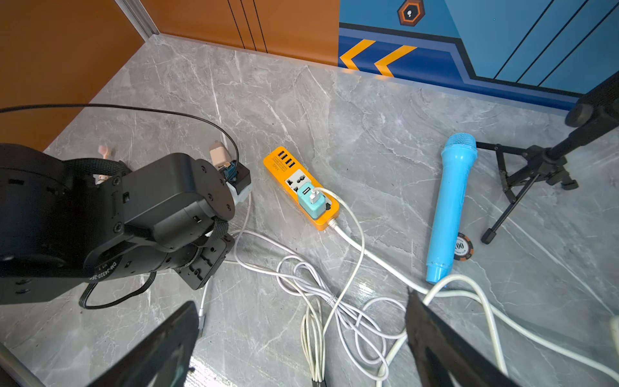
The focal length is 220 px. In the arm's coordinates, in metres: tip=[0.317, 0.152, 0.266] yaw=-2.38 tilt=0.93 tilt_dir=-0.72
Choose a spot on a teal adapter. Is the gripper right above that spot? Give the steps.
Teal adapter: pixel (314, 208)
Spot straight below the gripper: (324, 306)
Error right in the picture ~ -0.006 m
Error up in the picture ~ 0.115 m
Picture right, in the arm's axes = (cos(yaw), sin(yaw)) = (cos(-2.38), sin(-2.38)) = (-0.724, -0.690)
Picture up, in the arm's axes = (-sin(yaw), cos(yaw)) = (0.690, -0.724)
Move = error right * picture right + error up * picture up = -0.006 * (-0.724, -0.690) + 0.115 * (0.690, -0.724) = (0.084, -0.079) m
Goal = tip + move = (0.317, 0.152) + (0.084, -0.079) = (0.401, 0.073) m
Length of the move = sqrt(0.084**2 + (-0.079)**2) = 0.115 m
Lined up (within 0.02 m)? 0.115 >= 0.02, so no
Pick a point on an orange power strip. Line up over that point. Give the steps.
Orange power strip: pixel (284, 167)
Spot straight below the gripper: (324, 306)
Error right in the picture ~ -0.062 m
Error up in the picture ~ 0.208 m
Picture right, in the arm's axes = (cos(yaw), sin(yaw)) = (cos(-2.38), sin(-2.38)) = (-0.724, -0.690)
Picture up, in the arm's axes = (-sin(yaw), cos(yaw)) = (0.690, -0.724)
Move = error right * picture right + error up * picture up = -0.062 * (-0.724, -0.690) + 0.208 * (0.690, -0.724) = (0.188, -0.108) m
Goal = tip + move = (0.317, 0.152) + (0.188, -0.108) = (0.505, 0.044) m
Length of the move = sqrt(0.188**2 + (-0.108)**2) = 0.217 m
Lined up to begin with (within 0.02 m)? 0.217 >= 0.02, so no
